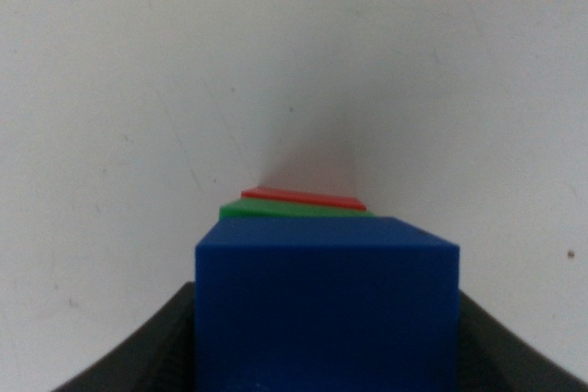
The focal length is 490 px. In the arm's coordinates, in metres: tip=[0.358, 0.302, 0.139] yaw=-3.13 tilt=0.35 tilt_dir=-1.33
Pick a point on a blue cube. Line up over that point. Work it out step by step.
Blue cube: at (327, 305)
Going straight down, the gripper lands at: (316, 326)
Offset right in the image ≈ 0.002 m
Offset up in the image ≈ 0.009 m
Image right, in the arm's axes = (cos(yaw), sin(yaw)) = (cos(-3.13), sin(-3.13)) = (-1.000, -0.012)
Image up, in the arm's axes = (-sin(yaw), cos(yaw)) = (0.012, -1.000)
Move = offset right × image right + offset up × image up = 0.002 × (-1.000, -0.012) + 0.009 × (0.012, -1.000) = (-0.002, -0.009) m
New position = tip + move = (0.358, 0.302) + (-0.002, -0.009) = (0.356, 0.293) m
Length of the move = √((-0.002)² + (-0.009)²) = 0.009 m
Lined up before moving (within 0.02 m)? 0.009 < 0.02, so yes
